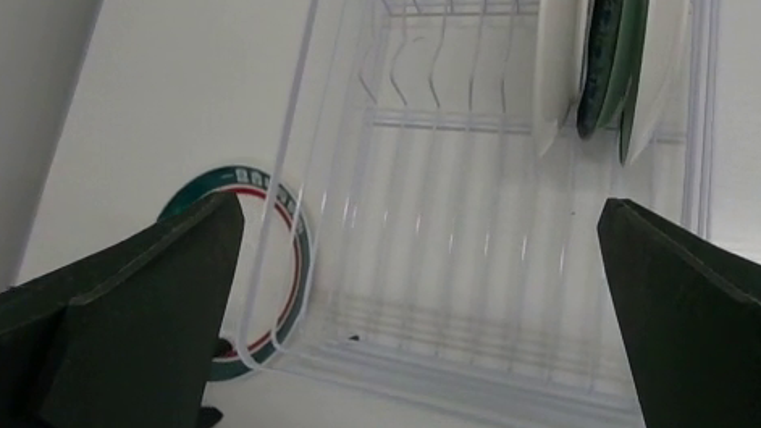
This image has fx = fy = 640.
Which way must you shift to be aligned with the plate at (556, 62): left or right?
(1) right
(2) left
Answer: 1
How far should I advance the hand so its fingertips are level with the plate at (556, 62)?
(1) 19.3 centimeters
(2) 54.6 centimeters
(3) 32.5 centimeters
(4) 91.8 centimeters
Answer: 1
